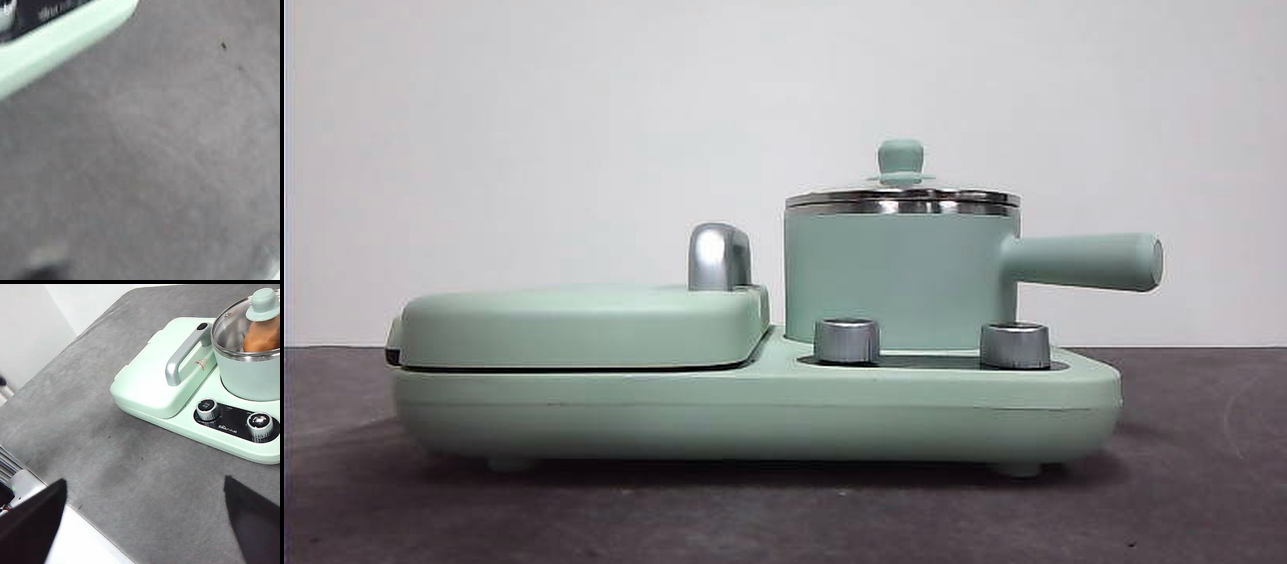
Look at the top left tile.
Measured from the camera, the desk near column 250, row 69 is 537 mm away.
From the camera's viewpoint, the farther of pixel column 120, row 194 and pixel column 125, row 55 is pixel column 125, row 55.
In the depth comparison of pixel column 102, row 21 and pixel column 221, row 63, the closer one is pixel column 102, row 21.
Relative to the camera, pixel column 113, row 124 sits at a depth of 458 mm.
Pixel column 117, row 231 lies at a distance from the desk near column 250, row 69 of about 207 mm.
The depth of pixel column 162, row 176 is 447 mm.
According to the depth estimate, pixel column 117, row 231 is 412 mm from the camera.
